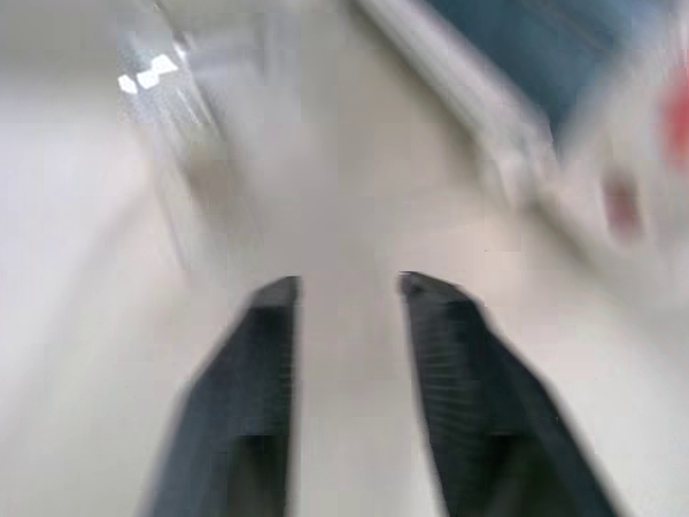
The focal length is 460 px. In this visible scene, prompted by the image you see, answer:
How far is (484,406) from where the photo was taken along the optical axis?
62 mm

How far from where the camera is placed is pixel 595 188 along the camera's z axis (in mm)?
188

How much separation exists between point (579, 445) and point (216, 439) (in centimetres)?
4.8

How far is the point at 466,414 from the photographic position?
6.4 cm

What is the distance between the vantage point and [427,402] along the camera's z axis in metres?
0.080

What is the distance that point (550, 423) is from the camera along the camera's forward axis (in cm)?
6.1

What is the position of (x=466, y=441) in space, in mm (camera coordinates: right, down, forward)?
(17, 26, 64)

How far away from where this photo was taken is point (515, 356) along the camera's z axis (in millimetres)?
71

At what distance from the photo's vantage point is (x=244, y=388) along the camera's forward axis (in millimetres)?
64

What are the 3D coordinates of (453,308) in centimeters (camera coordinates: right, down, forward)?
(1.8, 0.8, 7.7)

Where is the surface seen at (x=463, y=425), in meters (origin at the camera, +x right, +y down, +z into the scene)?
(0.017, 0.024, 0.064)

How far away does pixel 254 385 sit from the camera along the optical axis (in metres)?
0.065

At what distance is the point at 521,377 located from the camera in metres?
0.066
